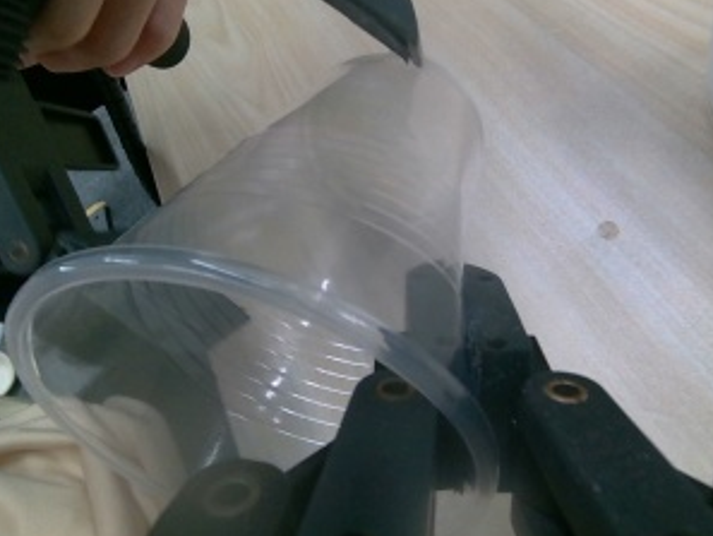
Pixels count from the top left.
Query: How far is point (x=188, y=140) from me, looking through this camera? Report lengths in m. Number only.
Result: 0.291
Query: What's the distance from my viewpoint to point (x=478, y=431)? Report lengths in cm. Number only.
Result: 7.6
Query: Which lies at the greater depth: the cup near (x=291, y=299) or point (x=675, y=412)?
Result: point (x=675, y=412)
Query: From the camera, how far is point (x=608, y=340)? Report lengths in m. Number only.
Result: 0.149
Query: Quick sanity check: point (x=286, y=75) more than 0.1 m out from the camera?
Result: yep
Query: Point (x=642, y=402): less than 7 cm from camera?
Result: nope
